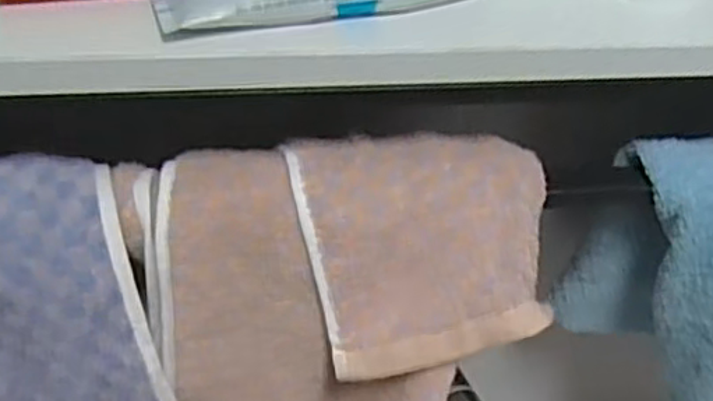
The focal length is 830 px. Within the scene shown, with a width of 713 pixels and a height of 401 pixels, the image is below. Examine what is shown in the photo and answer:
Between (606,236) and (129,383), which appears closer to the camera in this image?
(129,383)

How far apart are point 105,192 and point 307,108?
14.5cm

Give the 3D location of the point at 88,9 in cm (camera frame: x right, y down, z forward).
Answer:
(-11.5, -8.2, 35.5)

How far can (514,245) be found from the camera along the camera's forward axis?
0.353 meters

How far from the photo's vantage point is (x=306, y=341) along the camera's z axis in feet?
1.242

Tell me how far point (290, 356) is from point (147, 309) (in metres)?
0.069

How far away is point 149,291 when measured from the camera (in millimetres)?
361

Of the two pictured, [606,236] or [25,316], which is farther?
[606,236]

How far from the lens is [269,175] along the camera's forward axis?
1.168 ft

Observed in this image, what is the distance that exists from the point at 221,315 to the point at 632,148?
0.210m

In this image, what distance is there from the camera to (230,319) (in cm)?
37.1

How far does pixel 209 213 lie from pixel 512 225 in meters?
0.129

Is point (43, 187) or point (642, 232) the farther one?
point (642, 232)

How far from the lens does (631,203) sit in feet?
1.365

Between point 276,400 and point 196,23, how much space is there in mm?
180

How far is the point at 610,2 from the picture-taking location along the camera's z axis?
1.250 ft

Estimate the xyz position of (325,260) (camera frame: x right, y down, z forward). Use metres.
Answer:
(-0.013, 0.026, 0.354)

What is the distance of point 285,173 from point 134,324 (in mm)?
91

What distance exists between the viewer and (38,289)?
0.342m

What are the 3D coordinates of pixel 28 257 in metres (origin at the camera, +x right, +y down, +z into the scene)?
(-0.134, 0.023, 0.340)

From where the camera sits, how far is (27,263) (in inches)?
13.40
